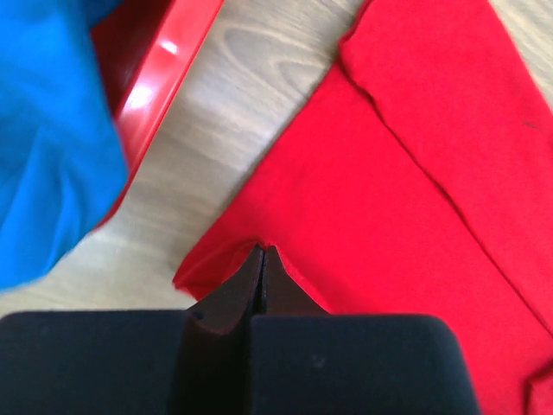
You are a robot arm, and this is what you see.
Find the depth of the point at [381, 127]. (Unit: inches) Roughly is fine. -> 9
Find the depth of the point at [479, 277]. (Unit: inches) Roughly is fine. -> 11
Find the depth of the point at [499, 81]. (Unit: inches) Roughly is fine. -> 9
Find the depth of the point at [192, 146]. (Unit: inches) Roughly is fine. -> 8
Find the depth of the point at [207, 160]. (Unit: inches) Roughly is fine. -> 8
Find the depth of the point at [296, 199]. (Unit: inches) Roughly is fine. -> 8
